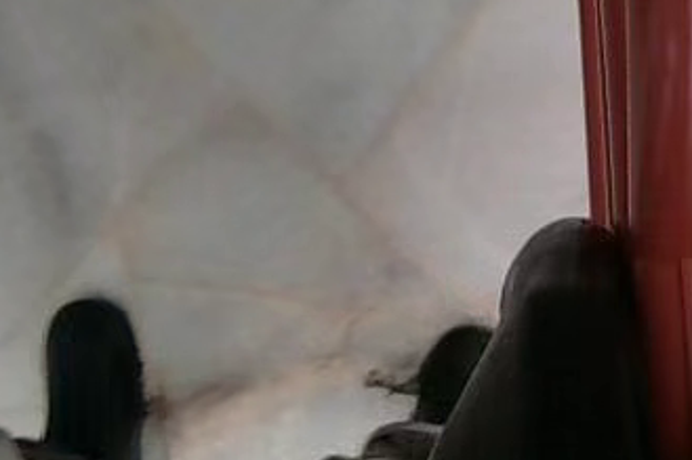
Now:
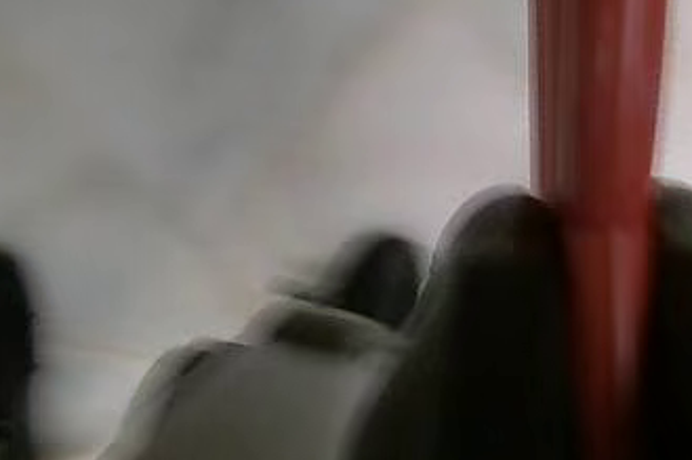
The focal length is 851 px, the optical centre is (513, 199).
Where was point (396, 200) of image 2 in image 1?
[522, 132]
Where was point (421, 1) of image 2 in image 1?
out of view
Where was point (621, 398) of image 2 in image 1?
on the gripper
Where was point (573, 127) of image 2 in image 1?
on the gripper
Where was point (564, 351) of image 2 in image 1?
on the gripper
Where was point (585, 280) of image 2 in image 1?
on the gripper
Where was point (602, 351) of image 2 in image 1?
on the gripper
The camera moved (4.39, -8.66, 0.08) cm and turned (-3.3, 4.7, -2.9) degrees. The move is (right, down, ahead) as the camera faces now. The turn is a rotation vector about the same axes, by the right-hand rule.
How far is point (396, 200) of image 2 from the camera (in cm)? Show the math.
Match in image 1: (522, 132)
Lens distortion: small
With the camera's turn undone = (522, 132) rotated by (3.3, -4.7, 2.9) degrees = (457, 81)
Shift in y = 81 - 200 = -119 px
Pixels from centre = 81 - 199 = -118 px
Depth = (focal length · move down - pixels from centre · move ahead) / shift = (851 · (-8.66) - (-118) · 0.08) / (-119) = (-7369.66 - (-9.44)) / (-119) = -7360.22 / (-119) = 61.9 cm
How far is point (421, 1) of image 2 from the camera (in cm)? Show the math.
Match in image 1: out of view, so can't triangulate
Estimated depth ≈ 60.5 cm
